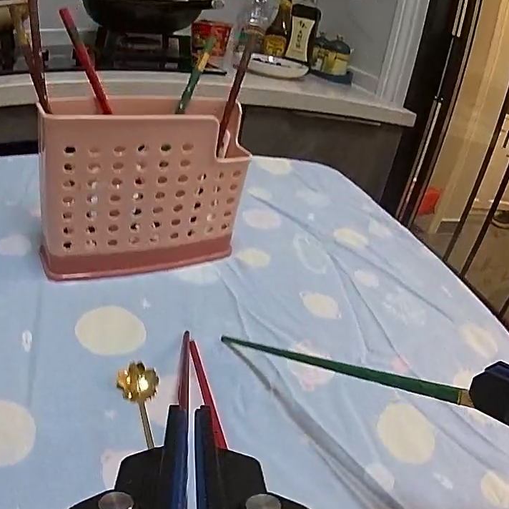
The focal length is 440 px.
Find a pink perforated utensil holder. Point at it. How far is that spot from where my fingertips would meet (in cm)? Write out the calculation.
Where the fingertips would meet: at (189, 417), depth ≈ 13.1 cm
Pink perforated utensil holder: at (136, 188), depth ≈ 34.3 cm
Forward = object depth - fingertip depth = 34.3 - 13.1 = 21.2 cm
Right of the fingertips ≈ -4.3 cm
Down from the fingertips ≈ -12.6 cm
Total distance = sqrt(forward^2 + right^2 + down^2) = sqrt(21.2^2 + (-4.3)^2 + (-12.6)^2) = 25.0 cm
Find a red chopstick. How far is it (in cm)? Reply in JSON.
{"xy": [68, 21], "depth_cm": 29.9}
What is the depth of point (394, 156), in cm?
112.1
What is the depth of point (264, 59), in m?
1.052
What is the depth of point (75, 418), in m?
0.267
